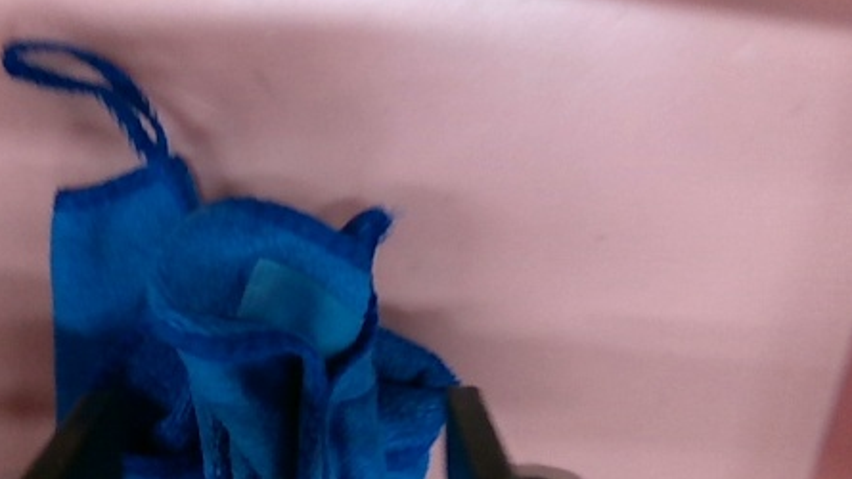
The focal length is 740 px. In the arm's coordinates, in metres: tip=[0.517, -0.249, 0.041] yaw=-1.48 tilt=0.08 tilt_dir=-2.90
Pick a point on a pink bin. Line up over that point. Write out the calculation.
Pink bin: pixel (575, 182)
Spot straight below the gripper: (281, 416)
Offset right in the picture ~ 0.080 m
Offset up in the picture ~ 0.040 m
Picture right, in the arm's axes = (cos(yaw), sin(yaw)) = (cos(-1.48), sin(-1.48)) = (0.091, -0.996)
Picture up, in the arm's axes = (-sin(yaw), cos(yaw)) = (0.996, 0.091)
Move = offset right * picture right + offset up * picture up = 0.080 * (0.091, -0.996) + 0.040 * (0.996, 0.091) = (0.047, -0.076) m
New position = tip + move = (0.517, -0.249) + (0.047, -0.076) = (0.564, -0.325) m
Distance to move = sqrt(0.047**2 + (-0.076)**2) = 0.089 m
Lined up before moving (within 0.02 m)? 0.089 >= 0.02, so no
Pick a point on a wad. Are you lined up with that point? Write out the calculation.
Wad: pixel (249, 317)
Spot straight below the gripper: (281, 416)
Offset right in the picture ~ -0.006 m
Offset up in the picture ~ 0.024 m
Picture right, in the arm's axes = (cos(yaw), sin(yaw)) = (cos(-1.48), sin(-1.48)) = (0.091, -0.996)
Picture up, in the arm's axes = (-sin(yaw), cos(yaw)) = (0.996, 0.091)
Move = offset right * picture right + offset up * picture up = -0.006 * (0.091, -0.996) + 0.024 * (0.996, 0.091) = (0.023, 0.008) m
New position = tip + move = (0.517, -0.249) + (0.023, 0.008) = (0.540, -0.241) m
Distance to move = sqrt(0.023**2 + 0.008**2) = 0.024 m
Lined up (within 0.02 m)? 0.024 >= 0.02, so no
